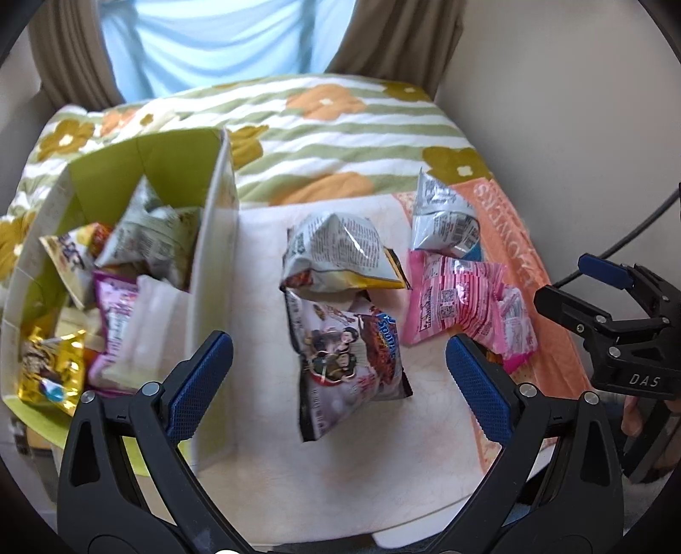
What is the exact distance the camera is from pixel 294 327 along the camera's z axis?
0.178 meters

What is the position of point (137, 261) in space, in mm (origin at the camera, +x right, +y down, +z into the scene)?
(-204, -1, 206)

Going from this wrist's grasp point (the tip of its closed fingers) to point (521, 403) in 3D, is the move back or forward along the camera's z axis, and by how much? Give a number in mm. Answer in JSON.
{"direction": "back", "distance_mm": 72}

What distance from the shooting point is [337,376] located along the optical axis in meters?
0.164

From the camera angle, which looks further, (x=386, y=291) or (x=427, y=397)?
(x=386, y=291)

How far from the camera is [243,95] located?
0.804m

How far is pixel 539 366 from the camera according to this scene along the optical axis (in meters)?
0.229

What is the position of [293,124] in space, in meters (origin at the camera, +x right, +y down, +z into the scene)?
(-0.147, -0.428, 0.729)

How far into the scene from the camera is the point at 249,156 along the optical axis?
0.632 metres

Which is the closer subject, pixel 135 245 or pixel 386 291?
pixel 135 245

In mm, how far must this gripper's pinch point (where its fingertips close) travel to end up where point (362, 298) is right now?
120

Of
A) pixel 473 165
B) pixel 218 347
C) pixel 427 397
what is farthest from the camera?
pixel 473 165

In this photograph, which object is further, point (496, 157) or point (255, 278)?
point (496, 157)

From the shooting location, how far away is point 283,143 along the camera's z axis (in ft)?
2.214

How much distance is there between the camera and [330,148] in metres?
0.676

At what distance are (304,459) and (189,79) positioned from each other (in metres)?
1.436

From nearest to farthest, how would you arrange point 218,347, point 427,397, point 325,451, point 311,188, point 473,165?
point 218,347 → point 325,451 → point 427,397 → point 311,188 → point 473,165

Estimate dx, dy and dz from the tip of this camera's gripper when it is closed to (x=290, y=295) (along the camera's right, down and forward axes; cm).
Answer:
(-3.8, -1.1, 6.2)

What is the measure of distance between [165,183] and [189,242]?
9.1 centimetres

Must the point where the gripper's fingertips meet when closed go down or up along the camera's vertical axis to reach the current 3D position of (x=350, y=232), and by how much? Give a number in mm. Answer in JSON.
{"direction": "up", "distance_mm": 62}

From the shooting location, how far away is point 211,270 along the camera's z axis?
0.584 ft

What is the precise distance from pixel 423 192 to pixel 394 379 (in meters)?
0.207

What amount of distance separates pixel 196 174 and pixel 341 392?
26.5 cm

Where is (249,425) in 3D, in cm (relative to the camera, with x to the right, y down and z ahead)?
(-8.2, 14.5, 19.0)

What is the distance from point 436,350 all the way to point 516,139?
81.8 cm

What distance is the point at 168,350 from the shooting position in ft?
0.503

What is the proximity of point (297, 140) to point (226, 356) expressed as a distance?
707mm
